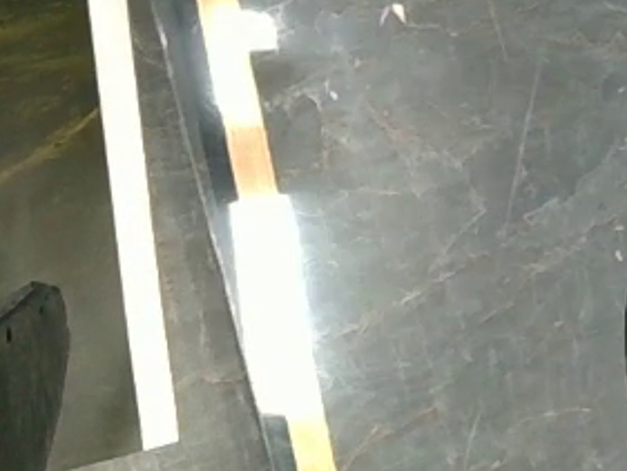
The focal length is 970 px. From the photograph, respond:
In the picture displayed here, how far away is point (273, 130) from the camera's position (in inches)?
13.40

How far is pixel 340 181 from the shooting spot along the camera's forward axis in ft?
1.168

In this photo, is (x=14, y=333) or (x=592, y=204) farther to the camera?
(x=592, y=204)

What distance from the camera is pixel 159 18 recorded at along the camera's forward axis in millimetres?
315

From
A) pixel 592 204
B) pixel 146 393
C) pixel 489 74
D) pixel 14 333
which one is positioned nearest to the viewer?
pixel 14 333

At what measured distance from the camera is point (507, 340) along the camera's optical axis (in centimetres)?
40.5

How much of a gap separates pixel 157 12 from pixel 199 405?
0.135m

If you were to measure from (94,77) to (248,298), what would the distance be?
9.4 centimetres

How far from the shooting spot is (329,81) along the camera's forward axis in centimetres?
34.9

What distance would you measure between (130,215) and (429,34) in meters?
0.135

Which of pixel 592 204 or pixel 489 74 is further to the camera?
pixel 592 204

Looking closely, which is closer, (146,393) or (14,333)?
(14,333)

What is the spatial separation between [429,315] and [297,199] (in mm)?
77

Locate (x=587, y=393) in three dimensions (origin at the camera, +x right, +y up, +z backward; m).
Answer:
(0.124, -0.071, -0.433)

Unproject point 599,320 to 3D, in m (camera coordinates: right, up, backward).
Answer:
(0.128, -0.038, -0.430)

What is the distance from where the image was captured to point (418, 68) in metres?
0.367

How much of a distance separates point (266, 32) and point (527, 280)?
15.7 centimetres

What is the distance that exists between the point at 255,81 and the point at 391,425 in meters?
0.145

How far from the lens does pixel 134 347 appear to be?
323mm

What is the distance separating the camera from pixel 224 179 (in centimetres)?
33.4

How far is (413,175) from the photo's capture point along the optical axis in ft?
1.219

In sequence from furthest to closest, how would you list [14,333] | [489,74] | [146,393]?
1. [489,74]
2. [146,393]
3. [14,333]

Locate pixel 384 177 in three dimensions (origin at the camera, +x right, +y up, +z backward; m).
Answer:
(0.027, 0.022, -0.365)
